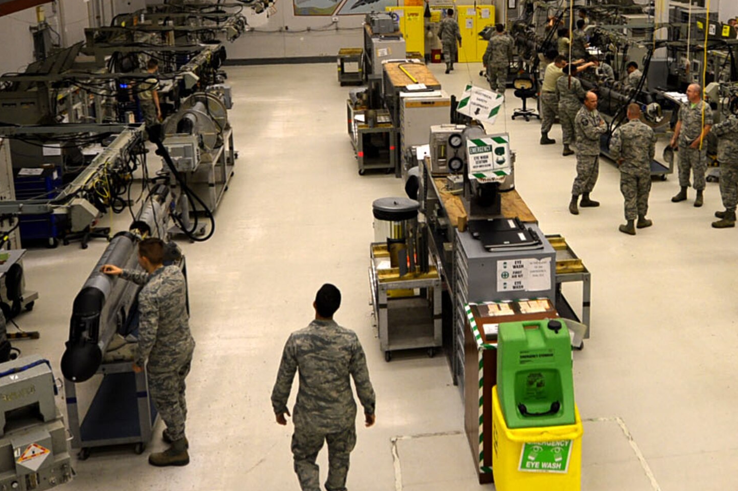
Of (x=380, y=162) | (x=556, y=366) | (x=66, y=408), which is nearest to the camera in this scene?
(x=556, y=366)

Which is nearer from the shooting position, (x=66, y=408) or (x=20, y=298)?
(x=66, y=408)

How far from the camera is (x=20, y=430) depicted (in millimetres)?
4427

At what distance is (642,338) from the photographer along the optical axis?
7.97m

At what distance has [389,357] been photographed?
770 centimetres

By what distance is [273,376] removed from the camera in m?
7.47

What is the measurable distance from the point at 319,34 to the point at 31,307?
16.8 metres

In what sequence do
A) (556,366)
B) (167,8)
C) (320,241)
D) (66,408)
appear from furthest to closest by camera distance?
(167,8)
(320,241)
(66,408)
(556,366)

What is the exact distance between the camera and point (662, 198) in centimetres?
1195

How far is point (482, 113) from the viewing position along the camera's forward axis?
7.44 m

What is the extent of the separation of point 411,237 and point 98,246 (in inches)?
177

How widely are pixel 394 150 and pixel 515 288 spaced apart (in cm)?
712

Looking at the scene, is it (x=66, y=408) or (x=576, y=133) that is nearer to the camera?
(x=66, y=408)

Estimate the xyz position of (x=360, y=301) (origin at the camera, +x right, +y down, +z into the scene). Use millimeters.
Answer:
(-77, 525, 8822)

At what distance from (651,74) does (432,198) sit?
27.4ft

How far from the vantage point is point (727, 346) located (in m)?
7.83

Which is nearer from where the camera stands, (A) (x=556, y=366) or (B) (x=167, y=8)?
(A) (x=556, y=366)

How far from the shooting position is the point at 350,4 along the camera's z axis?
79.7ft

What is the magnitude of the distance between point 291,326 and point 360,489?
105 inches

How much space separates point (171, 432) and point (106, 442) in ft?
1.62

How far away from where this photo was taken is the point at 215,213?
1183 cm

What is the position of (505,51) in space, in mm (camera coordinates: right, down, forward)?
(2643, -3764, 18456)

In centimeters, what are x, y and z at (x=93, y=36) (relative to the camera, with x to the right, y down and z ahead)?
(-454, -345, 1544)
